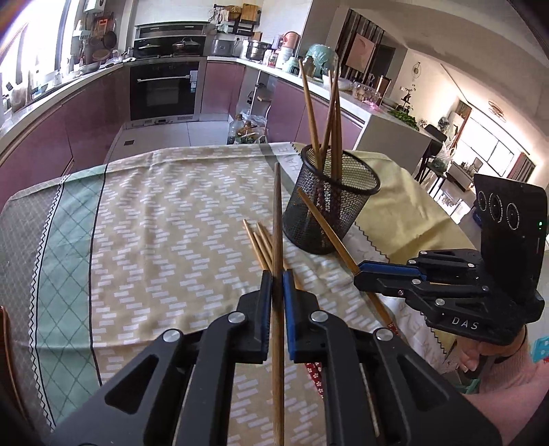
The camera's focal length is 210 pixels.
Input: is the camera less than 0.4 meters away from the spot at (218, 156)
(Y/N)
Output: Y
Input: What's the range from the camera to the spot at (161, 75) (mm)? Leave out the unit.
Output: 1529
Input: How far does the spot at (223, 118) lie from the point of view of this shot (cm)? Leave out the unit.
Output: 223.2
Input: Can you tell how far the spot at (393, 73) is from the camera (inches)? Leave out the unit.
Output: 122.1
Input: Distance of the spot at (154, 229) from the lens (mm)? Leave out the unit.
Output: 209
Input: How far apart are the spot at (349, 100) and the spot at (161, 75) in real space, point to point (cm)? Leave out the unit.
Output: 193.8
